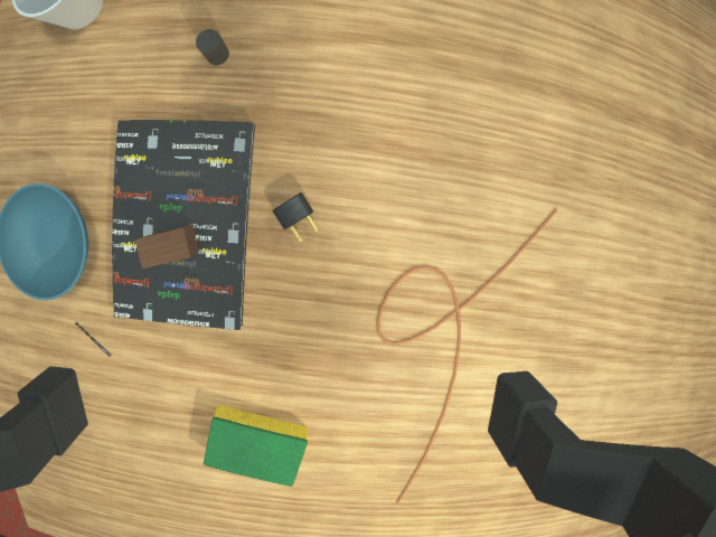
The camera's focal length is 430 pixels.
- the block at (167, 246) camera distance: 363 millimetres
- pixel (191, 370) depth value: 442 millimetres
- the plug at (294, 214) depth from viewpoint: 401 millimetres
- direct distance the book at (175, 195)–the block at (167, 246): 58 millimetres
- further back: the sponge at (255, 445) or the cylinder at (213, 47): the sponge
- depth reading for the book at (175, 195): 387 millimetres
- closer one (the bowl at (41, 241), pixel (247, 479)): the bowl at (41, 241)
- depth reading for pixel (144, 77): 374 millimetres
